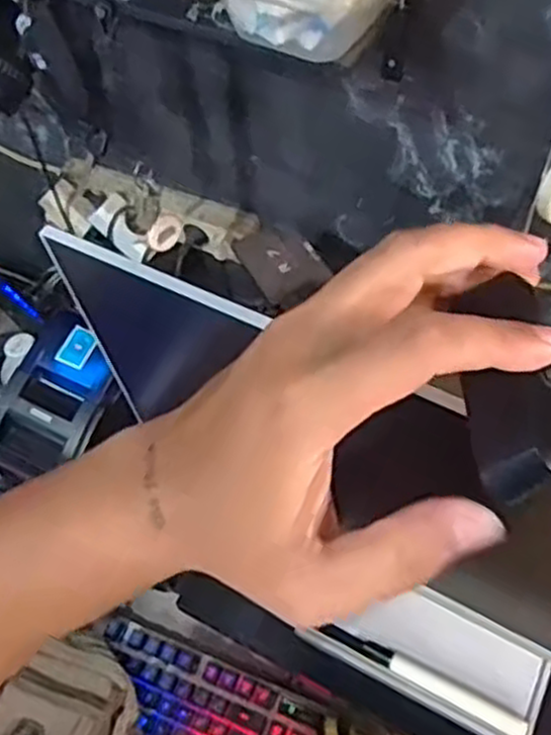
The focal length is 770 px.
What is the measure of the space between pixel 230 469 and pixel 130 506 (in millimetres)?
49

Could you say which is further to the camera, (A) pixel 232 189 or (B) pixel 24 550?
(A) pixel 232 189

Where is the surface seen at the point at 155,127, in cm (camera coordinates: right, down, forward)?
(-14.0, -27.7, 87.4)

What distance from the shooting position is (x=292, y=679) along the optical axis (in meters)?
0.83

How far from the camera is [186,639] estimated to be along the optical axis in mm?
858

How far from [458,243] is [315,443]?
0.08m

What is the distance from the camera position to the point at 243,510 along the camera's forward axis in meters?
0.26

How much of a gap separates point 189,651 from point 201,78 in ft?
1.95

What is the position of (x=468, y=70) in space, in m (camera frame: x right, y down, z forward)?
(0.169, -0.259, 0.646)

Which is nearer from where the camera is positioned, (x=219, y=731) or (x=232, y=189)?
(x=219, y=731)

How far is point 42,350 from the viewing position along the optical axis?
2.562 feet

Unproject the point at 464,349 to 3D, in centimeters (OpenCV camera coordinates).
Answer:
(5.8, -0.6, 23.7)

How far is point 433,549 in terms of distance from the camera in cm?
24.9

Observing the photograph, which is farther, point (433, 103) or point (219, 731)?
point (219, 731)

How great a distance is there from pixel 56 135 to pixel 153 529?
0.83 m

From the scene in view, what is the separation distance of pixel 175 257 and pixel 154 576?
690 mm

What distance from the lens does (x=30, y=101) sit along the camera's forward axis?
944 mm

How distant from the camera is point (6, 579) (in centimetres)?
31.2

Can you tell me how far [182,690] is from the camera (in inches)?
31.83

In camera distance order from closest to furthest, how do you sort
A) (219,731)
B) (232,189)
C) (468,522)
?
(468,522) → (219,731) → (232,189)

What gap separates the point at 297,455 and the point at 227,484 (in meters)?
0.03

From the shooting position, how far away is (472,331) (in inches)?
9.28

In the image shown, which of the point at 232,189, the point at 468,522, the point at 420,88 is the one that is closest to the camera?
the point at 468,522
